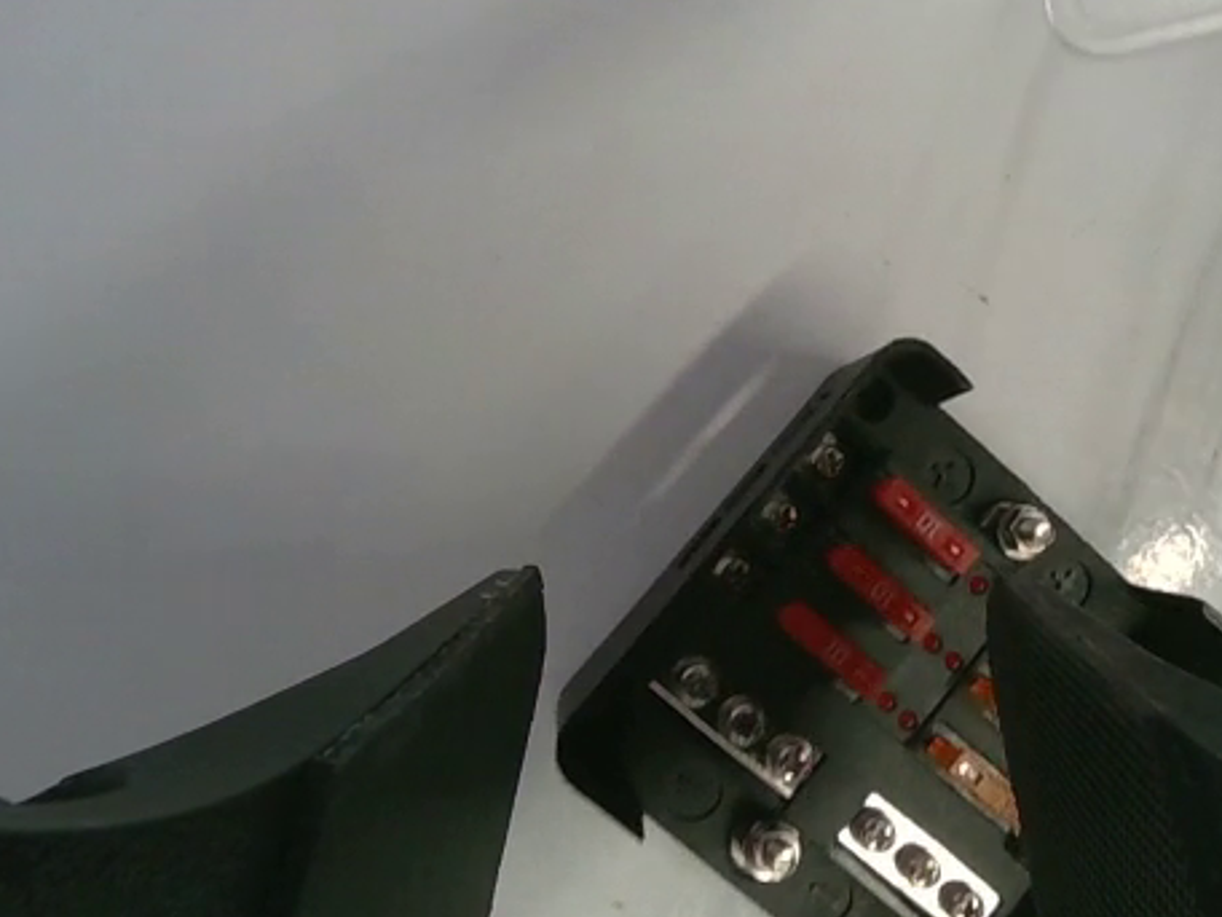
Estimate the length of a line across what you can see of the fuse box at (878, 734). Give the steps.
Physical size ≈ 8.1 cm
Endpoints: (748, 897), (1054, 514)
Size in the image = √((1054 - 748)² + (897 - 514)²) = 490 px
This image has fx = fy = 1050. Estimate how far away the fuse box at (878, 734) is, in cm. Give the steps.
Distance from the camera = focal length × physical size / size in the image = 1050 × 8.1 / 490 = 17.4 cm
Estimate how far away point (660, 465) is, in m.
0.191
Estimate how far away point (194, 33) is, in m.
0.179
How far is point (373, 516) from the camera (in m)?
0.182
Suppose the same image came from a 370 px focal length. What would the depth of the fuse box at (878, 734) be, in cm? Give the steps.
Distance from the camera = focal length × physical size / size in the image = 370 × 8.1 / 490 = 6.1 cm
